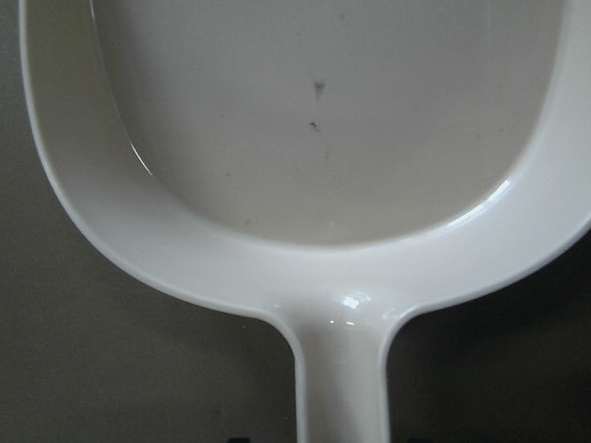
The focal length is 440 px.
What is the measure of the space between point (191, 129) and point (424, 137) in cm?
10.2

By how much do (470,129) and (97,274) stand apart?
0.179m

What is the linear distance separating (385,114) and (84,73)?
12.9 cm

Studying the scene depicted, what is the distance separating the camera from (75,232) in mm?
202

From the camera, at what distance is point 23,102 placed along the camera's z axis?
0.650 ft

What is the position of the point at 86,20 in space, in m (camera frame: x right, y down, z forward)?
(-0.090, -0.087, 0.190)

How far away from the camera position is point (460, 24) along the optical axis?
0.618 feet

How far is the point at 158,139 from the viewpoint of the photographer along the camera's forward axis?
0.641ft

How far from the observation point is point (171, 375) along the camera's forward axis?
205 mm

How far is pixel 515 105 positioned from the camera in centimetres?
19.0

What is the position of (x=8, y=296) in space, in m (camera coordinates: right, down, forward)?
(-0.133, 0.035, 0.205)

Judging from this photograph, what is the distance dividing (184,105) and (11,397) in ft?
0.526

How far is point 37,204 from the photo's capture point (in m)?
0.202

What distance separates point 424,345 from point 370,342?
0.045m

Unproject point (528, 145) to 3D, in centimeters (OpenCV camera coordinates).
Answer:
(10.1, -3.3, 19.1)

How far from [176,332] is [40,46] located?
0.133m

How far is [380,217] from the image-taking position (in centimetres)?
19.5

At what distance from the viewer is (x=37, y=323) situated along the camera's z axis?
0.675 feet
